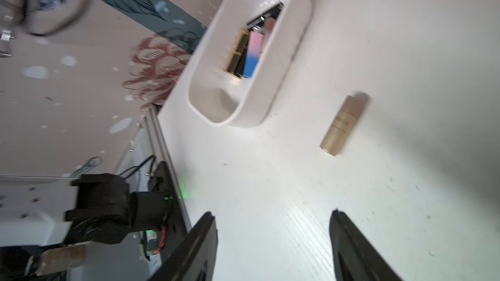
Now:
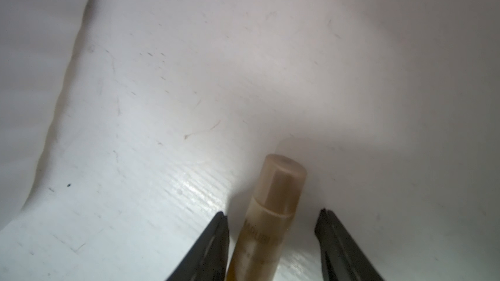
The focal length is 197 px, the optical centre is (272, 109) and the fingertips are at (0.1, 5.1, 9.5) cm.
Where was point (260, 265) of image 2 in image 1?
[342, 132]
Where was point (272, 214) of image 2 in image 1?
[349, 114]
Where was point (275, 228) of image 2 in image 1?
[351, 120]
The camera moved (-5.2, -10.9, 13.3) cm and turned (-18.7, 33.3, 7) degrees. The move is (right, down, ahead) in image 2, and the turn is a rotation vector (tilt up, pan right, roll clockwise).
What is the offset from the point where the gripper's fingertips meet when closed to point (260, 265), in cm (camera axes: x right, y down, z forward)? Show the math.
Match in image 1: (342, 132)
Lens distortion: small
Without the rotation = (342, 132) rotated by (18.7, -33.3, -7) degrees = (221, 64)
Disparity in y = 64 − 265 = -201 px
Pixels from centre = 64 − 109 = -45 px
Depth = (focal length × move down − pixels from centre × move ahead) ÷ disparity = (197 × (-10.9) − (-45) × 13.3) ÷ (-201) = (-2147.3 − (-598.5)) ÷ (-201) = -1548.8 ÷ (-201) = 7.7 cm
Right of the camera ≈ -0.5 cm
Down from the camera ≈ 5.7 cm
From the fingertips = (right, down, depth) − fingertips = (-0.5, 5.7, 7.7) − (0.1, 5.1, 9.5) = (-0.6, 0.6, -1.8) cm
Would closing now pinch that exact spot? yes
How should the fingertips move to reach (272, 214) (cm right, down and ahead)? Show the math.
Match in image 1: (349, 114)
Lens distortion: small
Without the rotation = (349, 114) rotated by (18.7, -33.3, -7) degrees = (226, 45)
Disparity in y = 45 − 214 = -169 px
Pixels from centre = 45 − 109 = -64 px
Depth = (focal length × move down − pixels from centre × move ahead) ÷ disparity = (197 × (-10.9) − (-64) × 13.3) ÷ (-169) = (-2147.3 − (-851.2)) ÷ (-169) = -1296.1 ÷ (-169) = 7.7 cm
Right of the camera ≈ 0.0 cm
Down from the camera ≈ 3.9 cm
From the fingertips = (right, down, depth) − fingertips = (0.0, 3.9, 7.7) − (0.1, 5.1, 9.5) = (-0.1, -1.2, -1.8) cm
Would closing now pinch that exact spot? no
